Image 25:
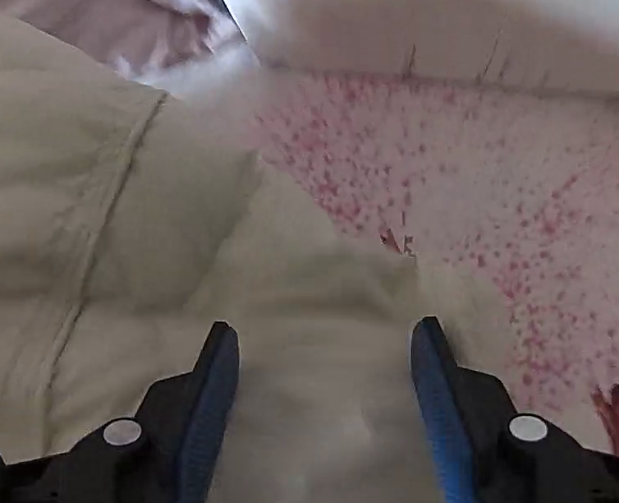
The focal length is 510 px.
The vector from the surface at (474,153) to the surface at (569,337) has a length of 4 inches.
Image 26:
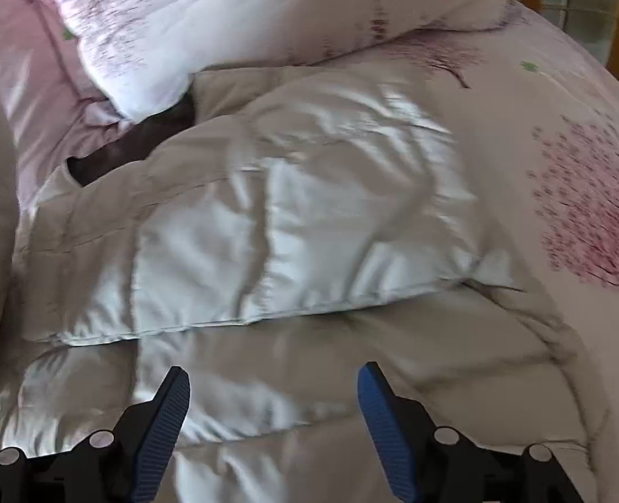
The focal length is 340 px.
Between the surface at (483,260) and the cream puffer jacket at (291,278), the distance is 4 inches.
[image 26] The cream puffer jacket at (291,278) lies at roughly 7 inches from the camera.
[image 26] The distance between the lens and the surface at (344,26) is 11 inches.
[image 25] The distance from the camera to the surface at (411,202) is 8 inches.
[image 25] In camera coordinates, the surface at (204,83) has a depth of 8 inches.
